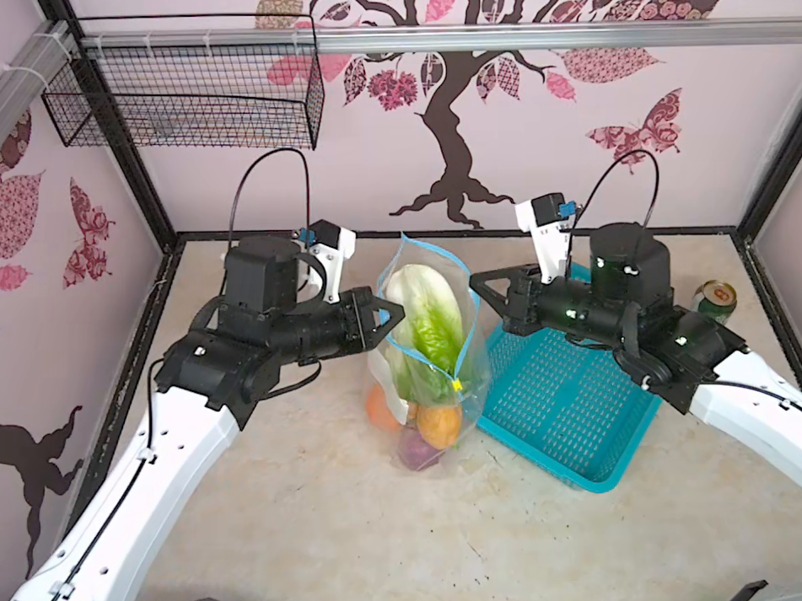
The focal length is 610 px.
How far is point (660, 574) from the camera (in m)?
0.835
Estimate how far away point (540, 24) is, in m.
0.941
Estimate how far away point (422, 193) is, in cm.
121.6
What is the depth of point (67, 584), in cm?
40.4
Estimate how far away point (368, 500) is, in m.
0.901
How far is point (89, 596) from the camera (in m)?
0.400
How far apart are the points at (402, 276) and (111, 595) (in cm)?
46.6
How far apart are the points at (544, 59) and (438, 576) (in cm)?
80.7
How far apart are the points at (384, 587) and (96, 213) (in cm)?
76.3
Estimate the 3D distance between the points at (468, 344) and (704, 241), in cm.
74.3
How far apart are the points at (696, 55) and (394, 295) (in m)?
0.656
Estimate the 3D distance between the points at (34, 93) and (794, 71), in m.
1.169
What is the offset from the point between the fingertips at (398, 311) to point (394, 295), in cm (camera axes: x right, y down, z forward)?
-0.8, -1.9, 4.2
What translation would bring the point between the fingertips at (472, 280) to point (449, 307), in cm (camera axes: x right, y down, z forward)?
-2.6, 3.3, 4.5
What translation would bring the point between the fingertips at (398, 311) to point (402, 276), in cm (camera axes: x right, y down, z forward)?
0.2, -4.3, 5.2
